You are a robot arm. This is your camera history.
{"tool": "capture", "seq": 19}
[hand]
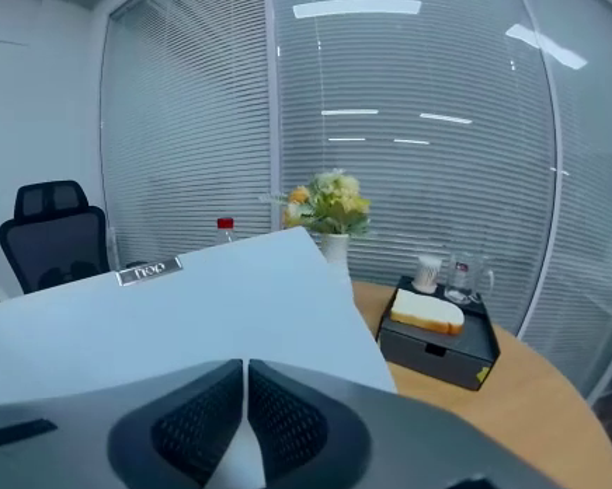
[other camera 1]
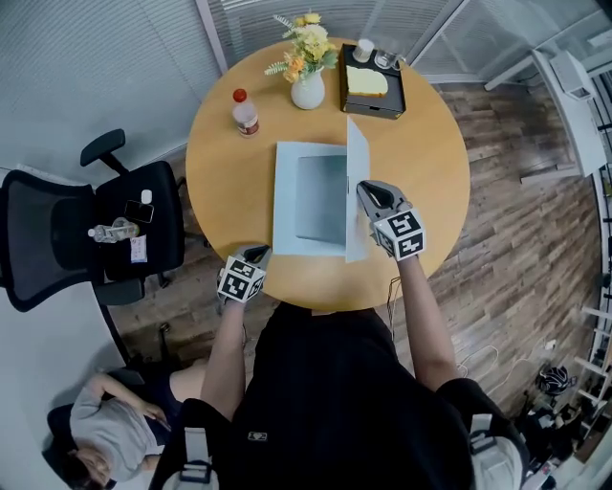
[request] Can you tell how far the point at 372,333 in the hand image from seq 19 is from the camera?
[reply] 43.6 centimetres.
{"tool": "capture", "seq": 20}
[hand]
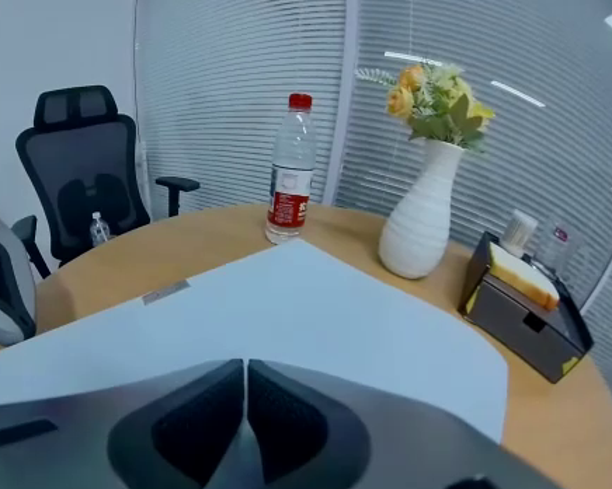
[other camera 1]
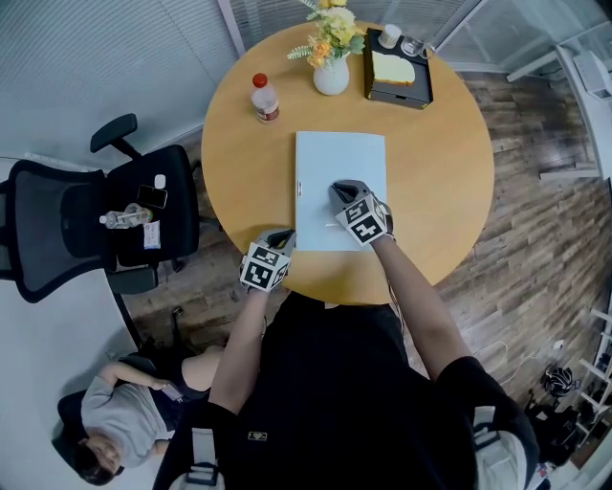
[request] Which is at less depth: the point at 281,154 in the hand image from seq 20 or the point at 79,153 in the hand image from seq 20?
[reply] The point at 281,154 in the hand image from seq 20.
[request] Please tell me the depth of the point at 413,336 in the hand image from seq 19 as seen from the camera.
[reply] 33.1 centimetres.
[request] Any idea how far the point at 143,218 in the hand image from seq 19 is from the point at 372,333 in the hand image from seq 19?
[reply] 112.4 centimetres.
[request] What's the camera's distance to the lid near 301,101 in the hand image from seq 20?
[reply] 26.5 centimetres.
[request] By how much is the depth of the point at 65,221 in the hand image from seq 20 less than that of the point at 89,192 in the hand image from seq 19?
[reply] 32.0 centimetres.
